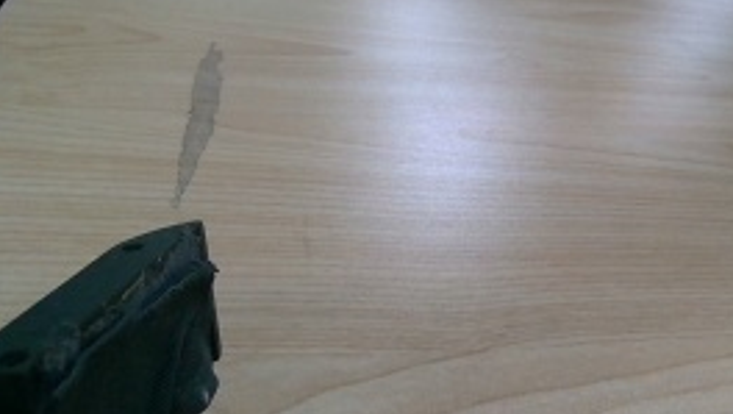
**Which is further into the scene, the surface at x=40, y=229 or the surface at x=609, y=68?**
the surface at x=609, y=68

**How far is the surface at x=395, y=226 from me, looking through this camera?**
17.7 cm

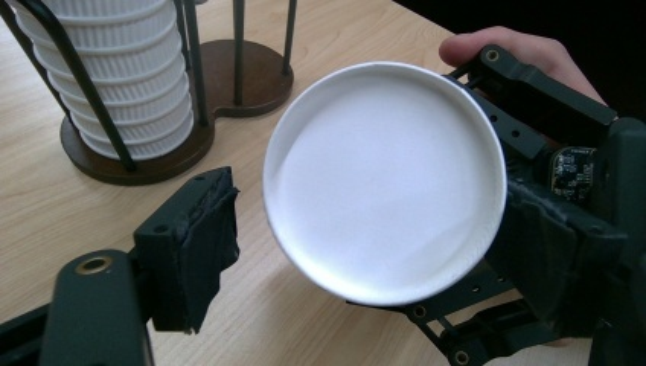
**Which is further into the scene, the surface at x=159, y=195 or the surface at x=84, y=55?**
the surface at x=159, y=195

**How far is the surface at x=157, y=253 from me, looking through this camera?**
6.9 cm

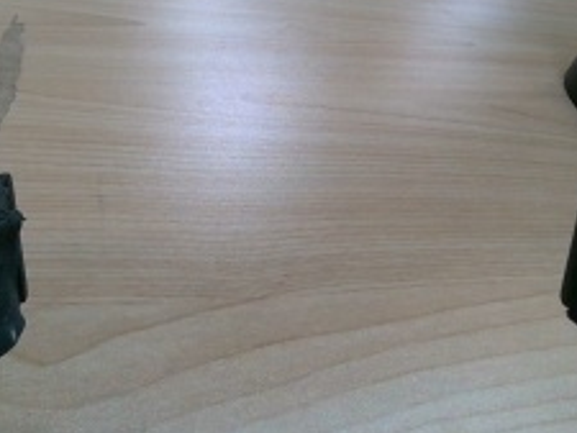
**Which is further into the scene, the surface at x=298, y=124 or the surface at x=429, y=347?**
the surface at x=298, y=124

**How far is the surface at x=91, y=298 from me, looking through this camera?**
13.7 cm

